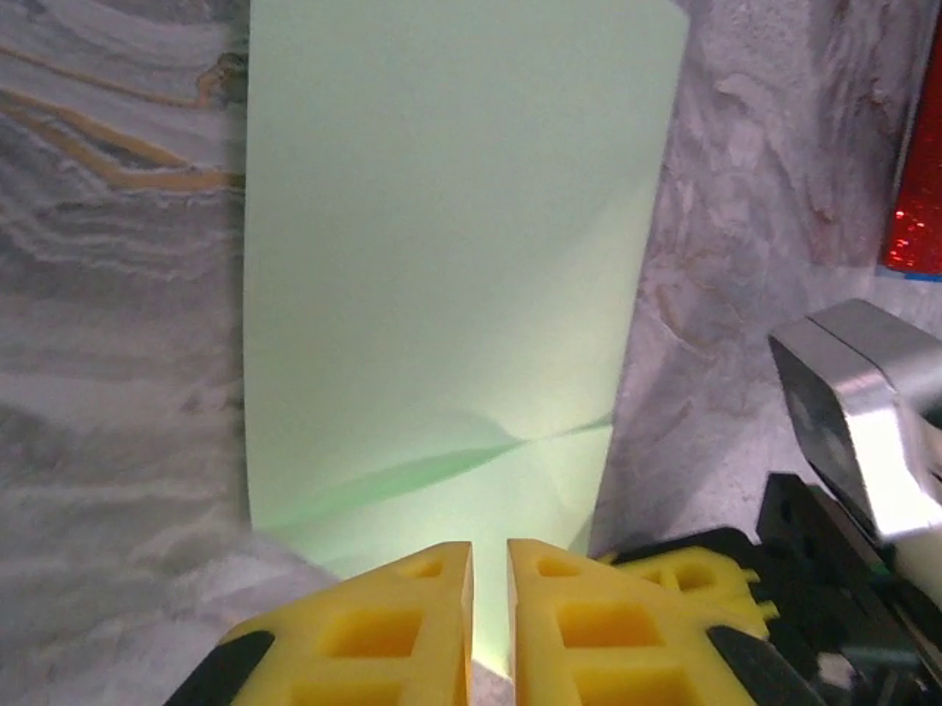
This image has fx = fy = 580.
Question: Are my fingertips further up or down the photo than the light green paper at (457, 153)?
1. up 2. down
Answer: 2

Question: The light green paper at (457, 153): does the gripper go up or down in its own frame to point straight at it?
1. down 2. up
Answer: 2

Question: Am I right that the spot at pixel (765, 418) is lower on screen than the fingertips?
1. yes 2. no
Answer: 2

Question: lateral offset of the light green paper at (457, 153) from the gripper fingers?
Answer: left 0.6 cm

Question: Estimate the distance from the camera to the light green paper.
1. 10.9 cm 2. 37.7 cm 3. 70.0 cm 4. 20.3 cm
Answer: 1

